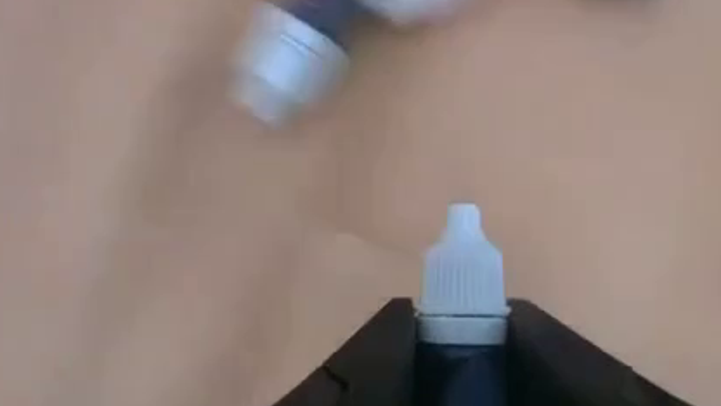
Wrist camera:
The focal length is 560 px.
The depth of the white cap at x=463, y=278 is 4 inches.
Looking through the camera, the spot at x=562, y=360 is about 3 inches away.
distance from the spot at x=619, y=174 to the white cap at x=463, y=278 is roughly 3 inches
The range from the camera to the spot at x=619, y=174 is 6 inches.
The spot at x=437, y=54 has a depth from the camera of 6 inches.
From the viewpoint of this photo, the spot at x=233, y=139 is 6 inches away.
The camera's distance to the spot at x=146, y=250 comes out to 6 inches.
